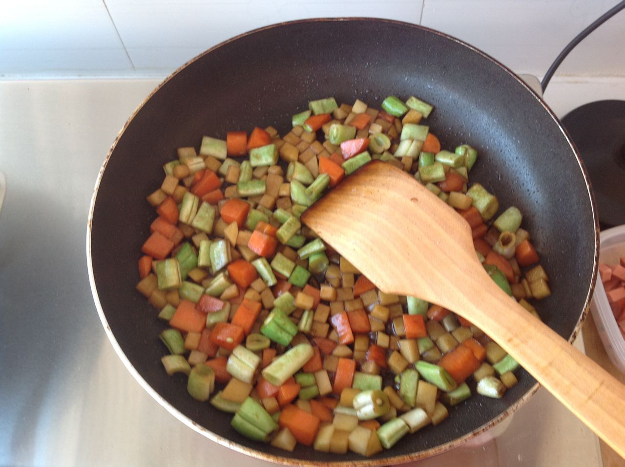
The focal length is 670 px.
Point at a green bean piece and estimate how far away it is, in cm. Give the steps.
Position in the image: (287, 364)
Edge pixels: (266, 379), (312, 346)
Size in pixels = √((312 - 266)² + (379 - 346)²) = 57 px
True size ≈ 2.9 cm
Depth = focal length · true size / size in pixels = 670 · 2.9 / 57 = 34.1 cm
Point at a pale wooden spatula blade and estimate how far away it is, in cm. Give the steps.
Position in the image: (394, 231)
Edge pixels: (324, 195), (484, 274)
Size in pixels = √((484 - 324)² + (274 - 195)²) = 178 px
True size ≈ 9.2 cm
Depth = focal length · true size / size in pixels = 670 · 9.2 / 178 = 34.6 cm
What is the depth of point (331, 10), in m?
0.408
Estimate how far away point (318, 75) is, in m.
0.415
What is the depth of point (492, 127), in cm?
39.4
